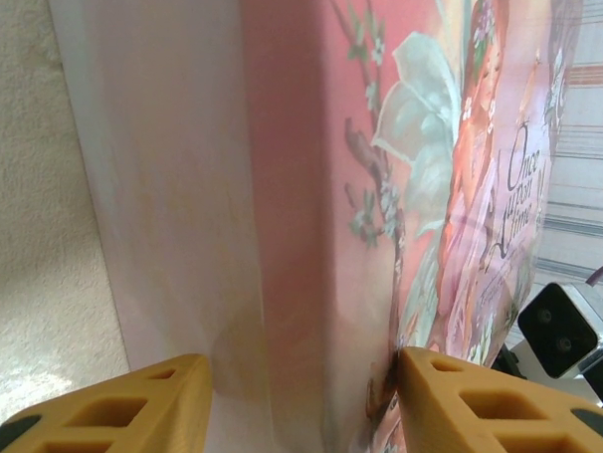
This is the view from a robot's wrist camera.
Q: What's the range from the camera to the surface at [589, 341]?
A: Approximately 19.9 centimeters.
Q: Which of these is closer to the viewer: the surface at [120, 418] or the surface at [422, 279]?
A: The surface at [120, 418].
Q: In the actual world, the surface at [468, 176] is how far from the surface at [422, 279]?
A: Approximately 3.4 centimeters.
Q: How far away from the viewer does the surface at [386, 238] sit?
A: Approximately 7.6 centimeters.
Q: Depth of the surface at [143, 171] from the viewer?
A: Approximately 8.6 centimeters.
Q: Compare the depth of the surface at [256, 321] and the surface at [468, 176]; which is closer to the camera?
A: The surface at [256, 321].
